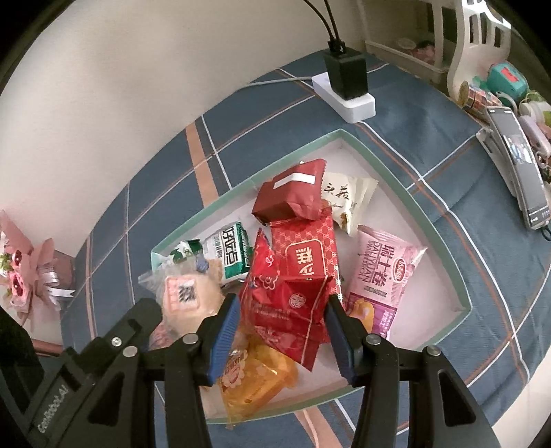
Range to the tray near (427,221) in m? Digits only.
0.154
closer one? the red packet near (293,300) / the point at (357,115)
red packet near (293,300)
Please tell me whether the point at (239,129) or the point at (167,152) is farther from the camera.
point at (167,152)
